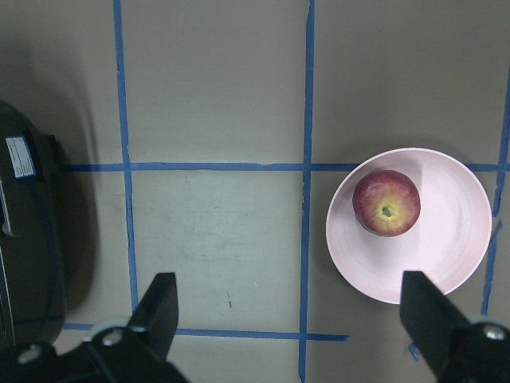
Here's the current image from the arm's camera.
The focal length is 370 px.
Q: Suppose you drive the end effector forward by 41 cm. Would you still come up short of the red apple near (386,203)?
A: No.
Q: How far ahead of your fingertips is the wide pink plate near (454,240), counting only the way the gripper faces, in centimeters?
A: 30.9 cm along the approach axis.
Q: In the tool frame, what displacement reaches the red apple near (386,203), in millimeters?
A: The TCP reaches the red apple near (386,203) after a tool-frame translation of 121 mm to the right, 29 mm down and 254 mm forward.
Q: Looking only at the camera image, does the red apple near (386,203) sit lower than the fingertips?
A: No.
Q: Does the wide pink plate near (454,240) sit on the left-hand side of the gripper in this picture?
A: No.
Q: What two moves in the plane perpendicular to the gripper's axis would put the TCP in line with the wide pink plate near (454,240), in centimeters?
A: It's 22.7 cm to the right and 9.0 cm down.
